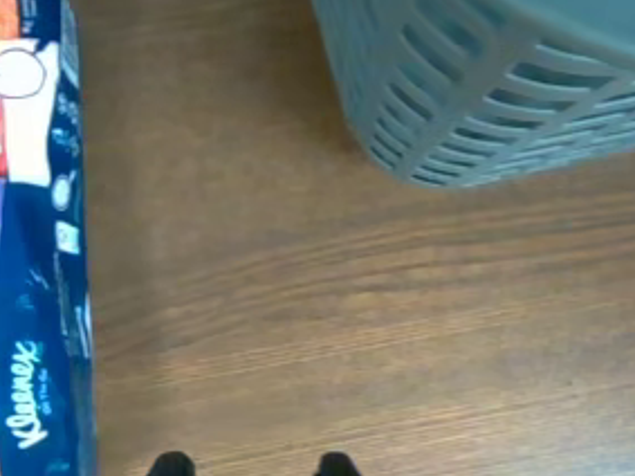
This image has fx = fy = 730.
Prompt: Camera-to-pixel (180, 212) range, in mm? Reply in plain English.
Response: Seen from the camera, pixel (180, 212) lies at a depth of 393 millimeters.

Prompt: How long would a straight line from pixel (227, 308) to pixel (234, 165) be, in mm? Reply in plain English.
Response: Measured point to point, pixel (227, 308) and pixel (234, 165) are 79 millimeters apart.

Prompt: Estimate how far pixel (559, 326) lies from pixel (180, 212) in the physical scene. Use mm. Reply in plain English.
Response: From pixel (180, 212) to pixel (559, 326) it is 214 millimeters.

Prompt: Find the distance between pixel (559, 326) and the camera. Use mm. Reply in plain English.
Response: From the viewpoint of this photo, pixel (559, 326) is 399 millimeters away.

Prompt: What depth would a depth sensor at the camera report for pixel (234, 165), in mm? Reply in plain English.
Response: Seen from the camera, pixel (234, 165) lies at a depth of 401 millimeters.

